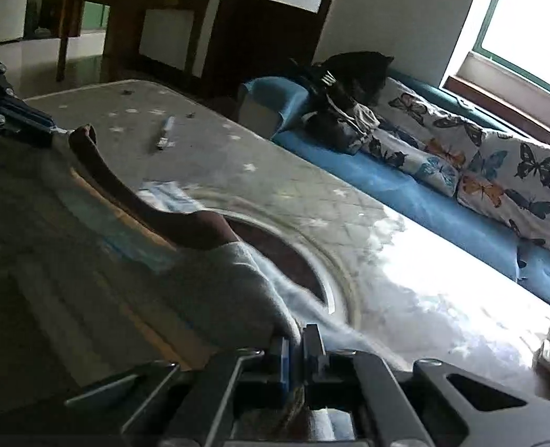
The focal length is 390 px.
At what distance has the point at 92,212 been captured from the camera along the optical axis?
0.789 feet

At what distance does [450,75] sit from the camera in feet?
6.676

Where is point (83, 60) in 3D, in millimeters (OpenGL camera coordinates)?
(-1774, 1506, -3080)

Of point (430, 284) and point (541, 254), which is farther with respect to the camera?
point (541, 254)

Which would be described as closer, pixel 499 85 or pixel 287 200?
pixel 287 200

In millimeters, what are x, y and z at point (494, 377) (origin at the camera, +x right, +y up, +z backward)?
(250, -175, -372)

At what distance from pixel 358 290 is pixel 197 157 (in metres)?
0.332

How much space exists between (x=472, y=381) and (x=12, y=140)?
32.7cm

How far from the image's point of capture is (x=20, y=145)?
25.8 cm

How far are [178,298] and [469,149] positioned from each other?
72.82 inches

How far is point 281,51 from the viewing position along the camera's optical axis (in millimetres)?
2535

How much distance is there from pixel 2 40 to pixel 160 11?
2192 mm

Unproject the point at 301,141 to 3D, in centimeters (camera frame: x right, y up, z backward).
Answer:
(10.8, 34.0, -160.6)

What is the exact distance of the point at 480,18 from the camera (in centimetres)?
204.6

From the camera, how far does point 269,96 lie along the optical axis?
156.5 centimetres

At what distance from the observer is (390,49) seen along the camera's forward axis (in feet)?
6.504

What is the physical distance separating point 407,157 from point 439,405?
5.779ft

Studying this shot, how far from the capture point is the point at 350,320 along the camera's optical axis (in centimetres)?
40.0

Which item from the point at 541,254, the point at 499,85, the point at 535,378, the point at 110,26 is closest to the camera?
the point at 535,378

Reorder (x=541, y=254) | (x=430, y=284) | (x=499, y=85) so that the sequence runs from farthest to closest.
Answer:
1. (x=499, y=85)
2. (x=541, y=254)
3. (x=430, y=284)

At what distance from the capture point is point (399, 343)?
0.389 m

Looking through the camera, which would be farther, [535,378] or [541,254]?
[541,254]

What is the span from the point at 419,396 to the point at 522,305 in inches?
21.94
